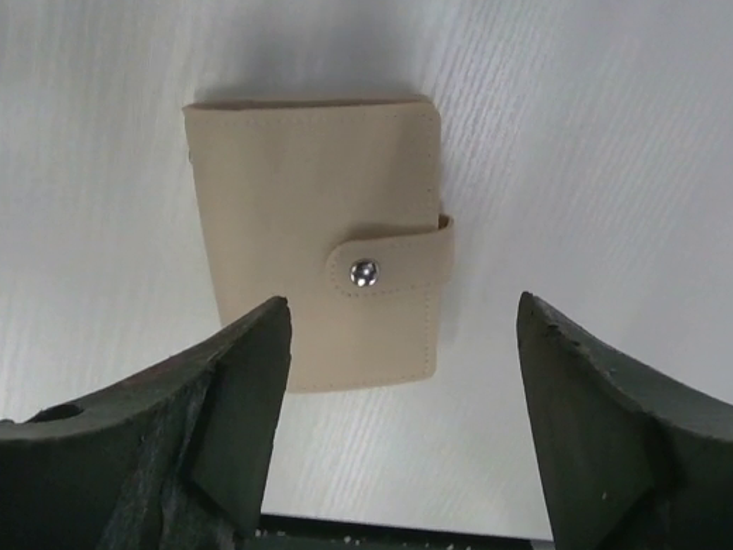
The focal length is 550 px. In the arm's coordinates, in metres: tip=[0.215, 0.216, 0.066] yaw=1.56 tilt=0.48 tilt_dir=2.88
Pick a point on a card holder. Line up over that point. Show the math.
Card holder: at (320, 193)
Going straight down, the gripper lands at: (390, 248)
Gap right in the picture ~ -0.022 m
Gap up in the picture ~ 0.019 m
Picture right, in the arm's axes = (cos(yaw), sin(yaw)) = (cos(1.56), sin(1.56)) = (0.011, 1.000)
Picture up, in the arm's axes = (-sin(yaw), cos(yaw)) = (-1.000, 0.011)
Move = gap right * picture right + gap up * picture up = -0.022 * (0.011, 1.000) + 0.019 * (-1.000, 0.011) = (-0.019, -0.022) m
Goal = tip + move = (0.215, 0.216) + (-0.019, -0.022) = (0.196, 0.194) m
Length of the move = sqrt((-0.019)**2 + (-0.022)**2) = 0.029 m
Lined up before the move (within 0.02 m)? 0.029 >= 0.02, so no
